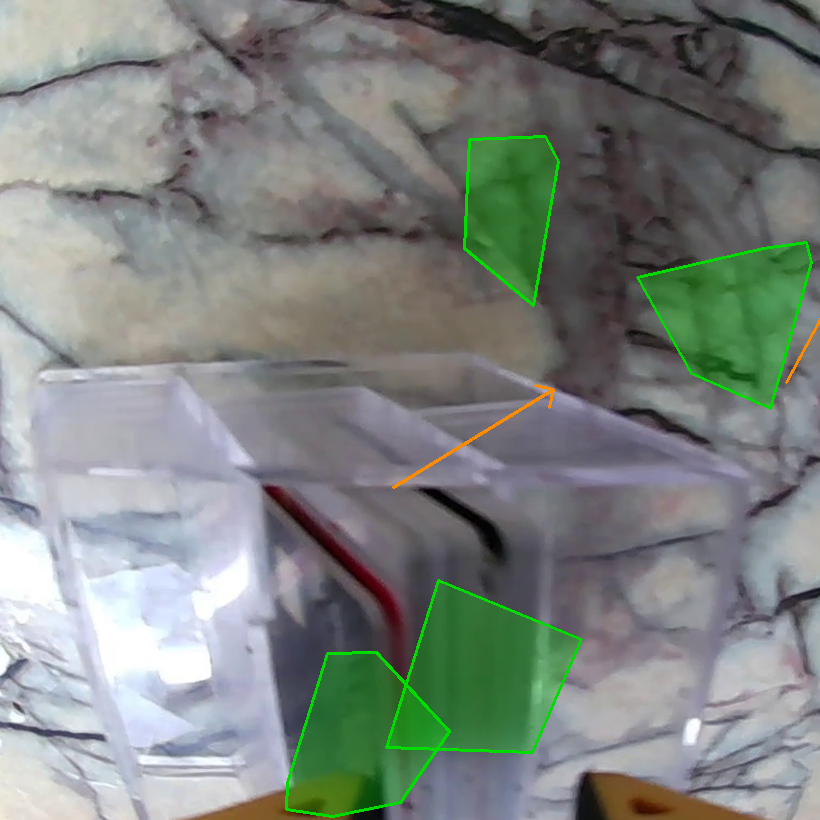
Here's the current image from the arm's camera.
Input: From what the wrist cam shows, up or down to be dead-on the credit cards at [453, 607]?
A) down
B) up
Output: B
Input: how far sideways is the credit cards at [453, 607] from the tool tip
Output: left by 0.6 cm
